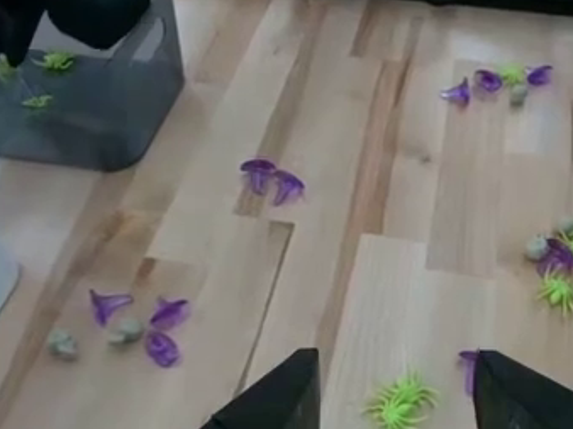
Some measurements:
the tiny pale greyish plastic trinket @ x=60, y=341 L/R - left
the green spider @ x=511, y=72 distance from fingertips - 0.40 meters
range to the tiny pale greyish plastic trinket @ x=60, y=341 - 0.30 meters
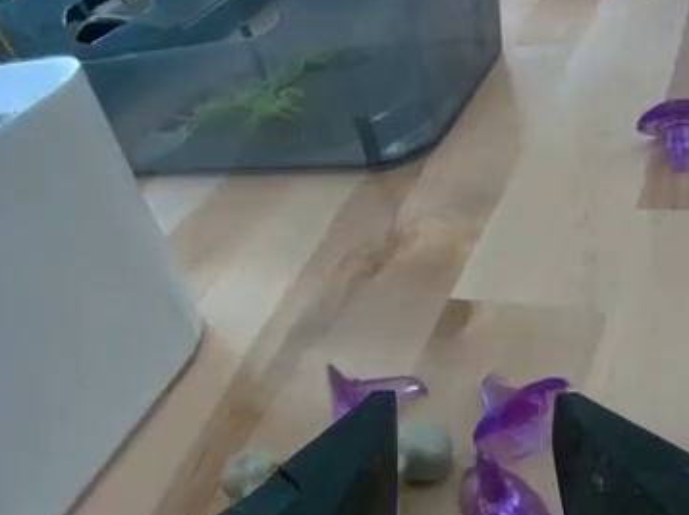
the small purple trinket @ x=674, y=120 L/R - right
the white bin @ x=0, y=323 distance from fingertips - 0.10 meters
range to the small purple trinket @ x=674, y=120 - 0.20 meters
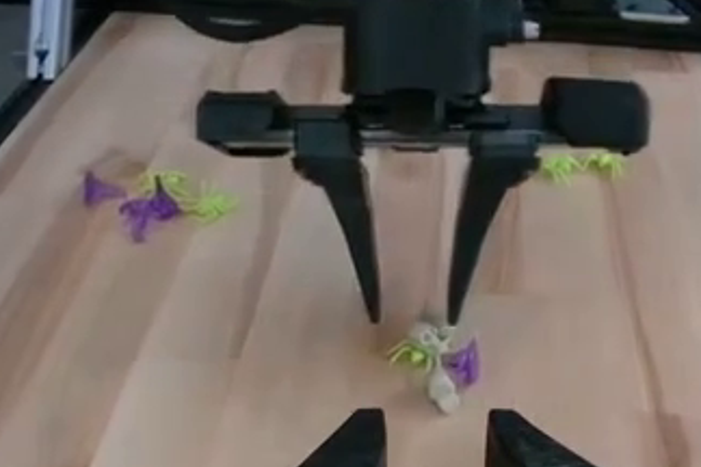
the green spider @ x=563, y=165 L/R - right
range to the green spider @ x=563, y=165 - 0.43 meters
